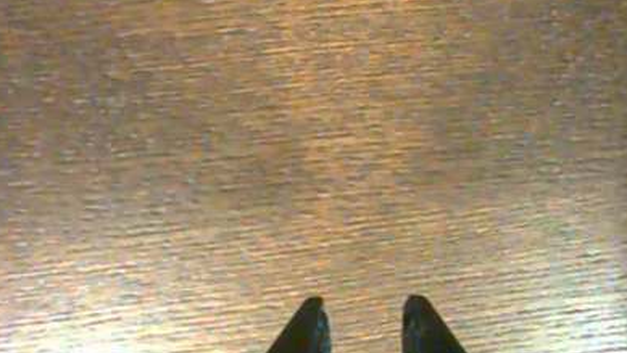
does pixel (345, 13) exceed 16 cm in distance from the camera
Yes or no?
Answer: No
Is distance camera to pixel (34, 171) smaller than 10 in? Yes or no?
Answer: Yes
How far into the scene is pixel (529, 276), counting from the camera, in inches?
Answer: 5.1 in
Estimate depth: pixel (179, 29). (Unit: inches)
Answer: 5.0 in
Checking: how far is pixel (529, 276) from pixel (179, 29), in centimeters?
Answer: 10.5 cm
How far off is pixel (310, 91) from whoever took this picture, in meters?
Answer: 0.126 m
